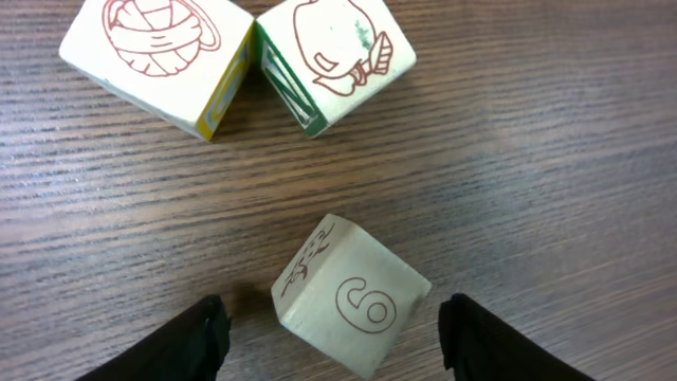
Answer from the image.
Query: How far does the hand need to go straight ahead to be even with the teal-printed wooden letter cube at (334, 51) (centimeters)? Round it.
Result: 2 centimeters
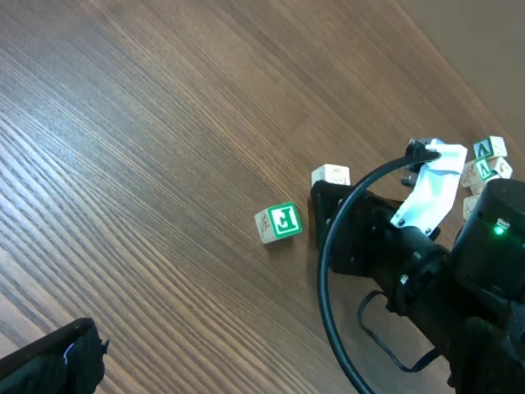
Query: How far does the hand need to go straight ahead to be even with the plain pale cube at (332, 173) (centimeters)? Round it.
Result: 28 centimeters
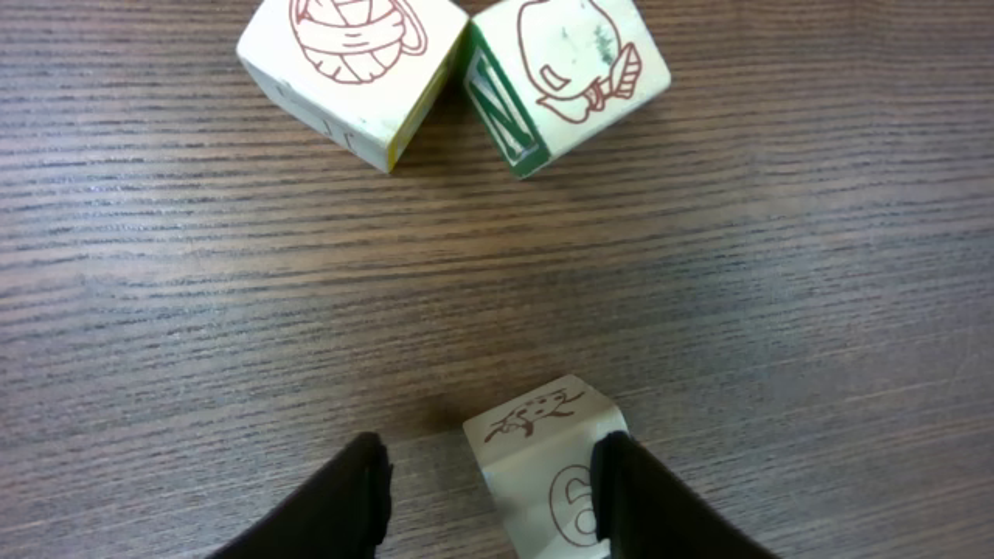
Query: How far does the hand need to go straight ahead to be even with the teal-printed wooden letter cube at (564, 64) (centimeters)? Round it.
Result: 3 centimeters
